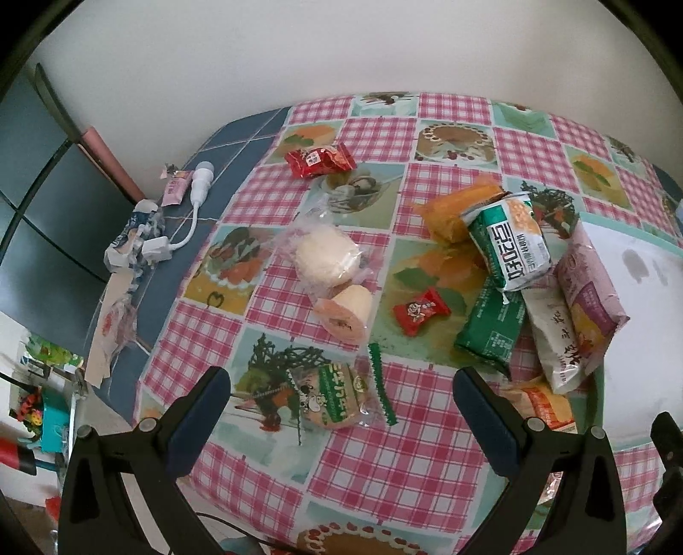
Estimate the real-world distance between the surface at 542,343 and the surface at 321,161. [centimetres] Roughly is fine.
About 31 cm
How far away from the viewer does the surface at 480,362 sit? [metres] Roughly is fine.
About 0.18 m
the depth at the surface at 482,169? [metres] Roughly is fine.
About 0.27 m
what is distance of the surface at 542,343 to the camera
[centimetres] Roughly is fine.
About 15 cm
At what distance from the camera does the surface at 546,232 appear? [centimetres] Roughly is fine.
About 21 cm
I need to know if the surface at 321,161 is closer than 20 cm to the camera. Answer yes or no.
No
